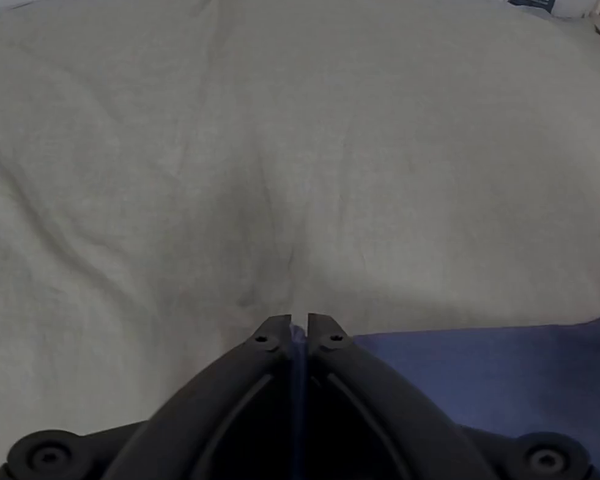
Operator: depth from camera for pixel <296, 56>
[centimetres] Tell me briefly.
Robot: The range from the camera to pixel <296, 56> is 40 centimetres.
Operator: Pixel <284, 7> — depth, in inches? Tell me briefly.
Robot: Looking through the camera, pixel <284, 7> is about 19 inches away.
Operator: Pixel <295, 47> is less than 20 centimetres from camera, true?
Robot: No.
